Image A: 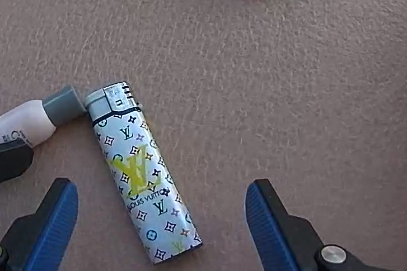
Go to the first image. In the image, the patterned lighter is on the left.
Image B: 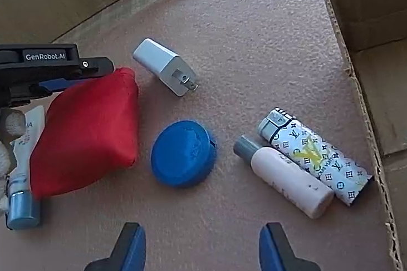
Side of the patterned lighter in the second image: right.
